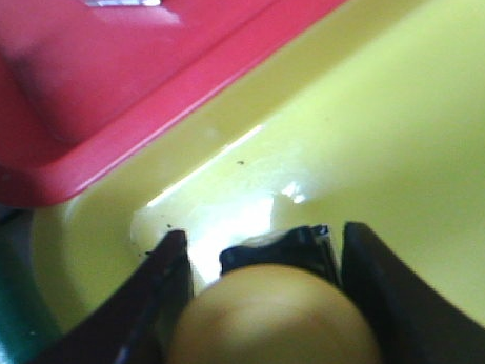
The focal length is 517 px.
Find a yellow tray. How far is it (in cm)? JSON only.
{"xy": [454, 149], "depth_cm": 19.2}
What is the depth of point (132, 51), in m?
0.21
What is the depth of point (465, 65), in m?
0.19
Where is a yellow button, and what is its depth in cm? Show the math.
Location: (276, 333)
Opposite edges: (177, 327), (369, 327)
Apparent size = 369 − 177 = 192 px
True size ≈ 3.2 cm
Distance from the camera = focal length × true size ÷ apparent size = 517 × 3.2 ÷ 192 = 8.6 cm
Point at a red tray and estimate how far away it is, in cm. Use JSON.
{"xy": [244, 3], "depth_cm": 20.8}
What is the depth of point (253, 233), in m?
0.20
